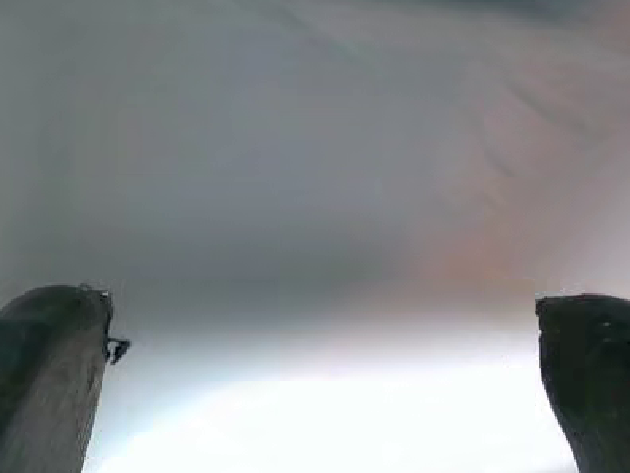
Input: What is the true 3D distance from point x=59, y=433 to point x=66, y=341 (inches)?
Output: The distance is about 0.4 inches.
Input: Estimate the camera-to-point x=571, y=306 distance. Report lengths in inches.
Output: About 3.8 inches.
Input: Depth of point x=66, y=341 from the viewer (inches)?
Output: Roughly 3.0 inches.
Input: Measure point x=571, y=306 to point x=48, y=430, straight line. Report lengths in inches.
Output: Straight line: 2.9 inches.
